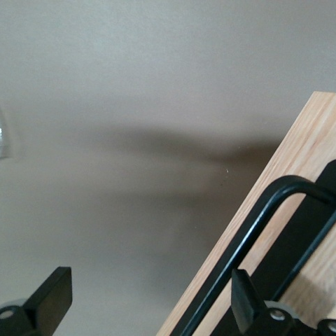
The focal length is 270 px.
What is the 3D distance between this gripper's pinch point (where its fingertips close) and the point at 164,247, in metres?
0.289

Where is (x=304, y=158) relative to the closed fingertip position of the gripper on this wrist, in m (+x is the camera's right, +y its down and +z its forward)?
(0.106, -0.062, 0.023)

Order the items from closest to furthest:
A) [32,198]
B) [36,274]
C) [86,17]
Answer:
[86,17]
[32,198]
[36,274]

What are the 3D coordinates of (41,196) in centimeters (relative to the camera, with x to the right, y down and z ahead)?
(-18.8, 4.2, 40.3)

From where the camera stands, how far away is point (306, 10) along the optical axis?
0.345 metres

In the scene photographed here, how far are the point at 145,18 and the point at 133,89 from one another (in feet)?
0.287

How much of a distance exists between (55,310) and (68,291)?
0.016m

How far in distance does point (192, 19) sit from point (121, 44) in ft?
0.313

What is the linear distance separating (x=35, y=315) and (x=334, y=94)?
217mm

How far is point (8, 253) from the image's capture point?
42.8 cm

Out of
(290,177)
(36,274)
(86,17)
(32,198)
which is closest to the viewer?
(290,177)

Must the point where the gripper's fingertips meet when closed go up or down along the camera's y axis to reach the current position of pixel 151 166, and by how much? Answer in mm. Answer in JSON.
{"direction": "up", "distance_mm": 56}

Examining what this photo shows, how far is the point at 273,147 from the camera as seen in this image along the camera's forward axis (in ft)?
1.308

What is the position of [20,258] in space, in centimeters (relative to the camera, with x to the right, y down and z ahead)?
(-23.7, 14.4, 43.2)

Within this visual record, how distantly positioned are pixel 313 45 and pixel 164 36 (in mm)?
198

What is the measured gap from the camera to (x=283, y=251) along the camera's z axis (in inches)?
6.27

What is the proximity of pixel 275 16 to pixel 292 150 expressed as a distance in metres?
0.235

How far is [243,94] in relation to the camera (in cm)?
37.3

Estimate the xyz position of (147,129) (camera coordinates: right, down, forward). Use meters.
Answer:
(-0.029, -0.053, 0.382)

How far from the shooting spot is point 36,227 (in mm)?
417

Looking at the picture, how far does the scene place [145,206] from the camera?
0.418 m

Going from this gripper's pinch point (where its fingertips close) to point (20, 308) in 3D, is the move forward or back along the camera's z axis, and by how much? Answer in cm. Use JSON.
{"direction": "back", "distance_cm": 5.7}

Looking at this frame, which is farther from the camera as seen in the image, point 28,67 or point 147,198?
point 147,198

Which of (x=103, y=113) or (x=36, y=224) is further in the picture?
(x=36, y=224)

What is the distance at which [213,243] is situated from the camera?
0.444 m

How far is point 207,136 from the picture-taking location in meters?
0.388

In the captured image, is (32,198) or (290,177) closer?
(290,177)
